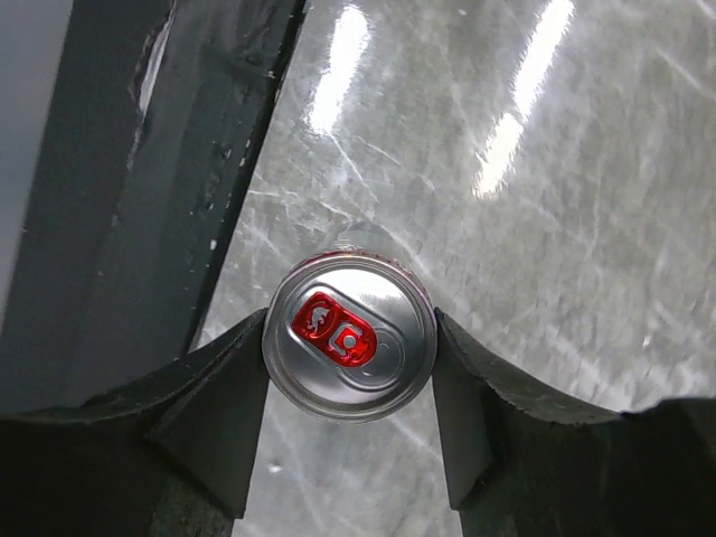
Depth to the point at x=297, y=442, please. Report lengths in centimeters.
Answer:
28.3 centimeters
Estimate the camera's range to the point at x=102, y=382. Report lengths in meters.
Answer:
0.280 meters
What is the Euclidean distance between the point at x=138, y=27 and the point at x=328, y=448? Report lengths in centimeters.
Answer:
27.4 centimeters
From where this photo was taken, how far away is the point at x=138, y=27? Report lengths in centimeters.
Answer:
24.3 centimeters
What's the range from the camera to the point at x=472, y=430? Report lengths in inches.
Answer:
3.3 inches
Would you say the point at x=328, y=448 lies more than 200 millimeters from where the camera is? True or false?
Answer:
true
